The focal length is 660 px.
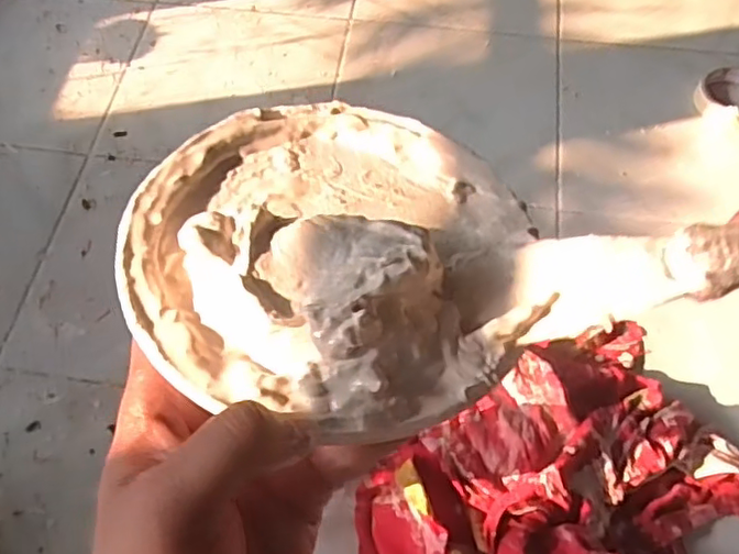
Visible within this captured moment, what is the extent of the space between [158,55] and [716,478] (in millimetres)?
864

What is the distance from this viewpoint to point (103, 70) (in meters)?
0.929

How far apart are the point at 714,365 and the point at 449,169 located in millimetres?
529

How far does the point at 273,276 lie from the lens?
25.8cm

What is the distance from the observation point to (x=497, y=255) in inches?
11.17

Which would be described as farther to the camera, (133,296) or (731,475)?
(731,475)

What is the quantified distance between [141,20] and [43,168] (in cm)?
29.4

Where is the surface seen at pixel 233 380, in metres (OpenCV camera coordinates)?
(-0.050, 0.038, 0.242)

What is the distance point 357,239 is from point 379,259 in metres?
0.019

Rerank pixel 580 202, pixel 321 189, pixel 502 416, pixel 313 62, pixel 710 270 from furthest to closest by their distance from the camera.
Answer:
pixel 313 62 → pixel 580 202 → pixel 502 416 → pixel 321 189 → pixel 710 270

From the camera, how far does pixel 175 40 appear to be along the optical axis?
37.39 inches

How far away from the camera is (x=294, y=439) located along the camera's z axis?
0.721ft

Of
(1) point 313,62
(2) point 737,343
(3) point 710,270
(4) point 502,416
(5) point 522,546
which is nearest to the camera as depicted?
(3) point 710,270

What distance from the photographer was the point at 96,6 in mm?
999

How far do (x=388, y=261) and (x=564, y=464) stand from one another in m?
0.412

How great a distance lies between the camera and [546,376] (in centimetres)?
63.3

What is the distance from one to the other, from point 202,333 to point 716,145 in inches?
32.07

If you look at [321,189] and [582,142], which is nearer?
[321,189]

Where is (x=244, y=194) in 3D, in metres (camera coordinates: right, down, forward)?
(-0.058, -0.039, 0.305)

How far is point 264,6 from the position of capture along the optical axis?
995mm

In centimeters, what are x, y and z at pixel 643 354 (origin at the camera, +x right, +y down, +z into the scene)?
(29.2, 8.2, 72.9)

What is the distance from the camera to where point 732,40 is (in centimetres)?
95.7

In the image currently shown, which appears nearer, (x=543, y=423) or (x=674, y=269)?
(x=674, y=269)
